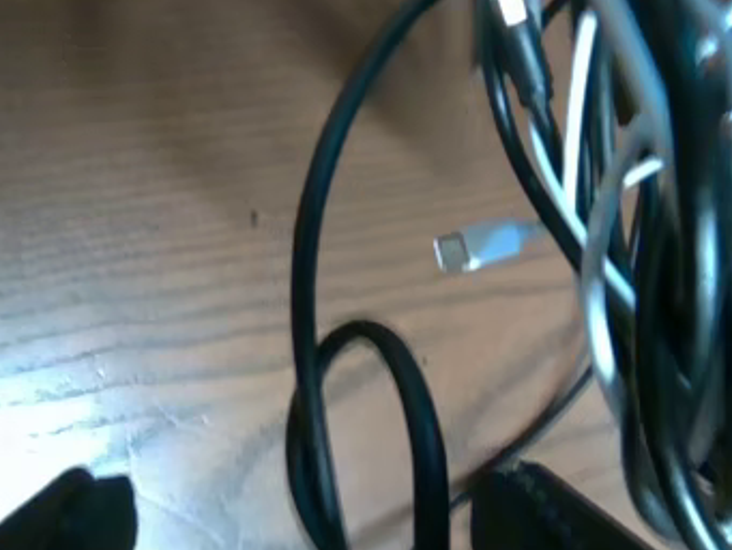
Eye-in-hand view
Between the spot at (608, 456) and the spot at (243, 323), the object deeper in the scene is the spot at (608, 456).
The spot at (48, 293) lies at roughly 191 mm from the camera.
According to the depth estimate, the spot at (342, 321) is 240 mm from the camera.
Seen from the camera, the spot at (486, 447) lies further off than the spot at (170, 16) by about 84 mm.
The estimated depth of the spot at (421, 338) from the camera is 258 mm.
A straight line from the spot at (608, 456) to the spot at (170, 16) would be 254 mm long.
